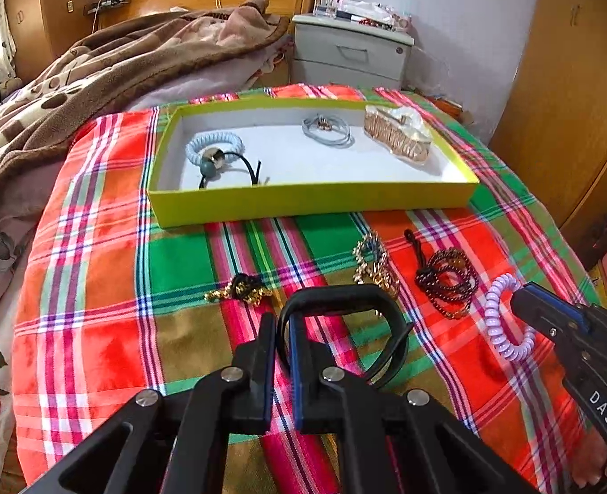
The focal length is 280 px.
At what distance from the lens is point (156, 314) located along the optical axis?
0.14m

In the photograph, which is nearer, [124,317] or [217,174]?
[124,317]

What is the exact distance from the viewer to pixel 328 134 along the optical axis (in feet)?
0.93

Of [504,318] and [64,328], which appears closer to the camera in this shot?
[64,328]

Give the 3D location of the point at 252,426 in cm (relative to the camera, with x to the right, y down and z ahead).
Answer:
(-1.3, 4.9, 6.3)

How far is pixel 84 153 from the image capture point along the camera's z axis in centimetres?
23.5

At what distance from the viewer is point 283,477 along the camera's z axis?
100 mm

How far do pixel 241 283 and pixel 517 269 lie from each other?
0.798 ft

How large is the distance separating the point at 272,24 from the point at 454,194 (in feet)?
2.90

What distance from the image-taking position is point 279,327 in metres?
0.12

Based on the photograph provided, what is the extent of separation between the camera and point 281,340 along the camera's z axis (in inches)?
4.47

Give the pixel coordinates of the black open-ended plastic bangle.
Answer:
[343, 299]

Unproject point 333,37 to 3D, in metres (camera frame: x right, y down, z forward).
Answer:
(0.114, -0.674, 0.698)

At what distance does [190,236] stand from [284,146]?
132 millimetres

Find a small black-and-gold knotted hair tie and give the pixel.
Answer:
[243, 290]

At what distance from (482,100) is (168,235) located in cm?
150.2

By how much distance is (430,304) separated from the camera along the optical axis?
0.558 feet

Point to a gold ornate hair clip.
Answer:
(372, 265)

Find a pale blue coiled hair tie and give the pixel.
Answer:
(213, 139)

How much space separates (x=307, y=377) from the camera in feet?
0.26

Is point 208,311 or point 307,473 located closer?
point 307,473

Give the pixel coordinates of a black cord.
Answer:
[446,281]

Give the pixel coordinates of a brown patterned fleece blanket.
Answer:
[61,88]
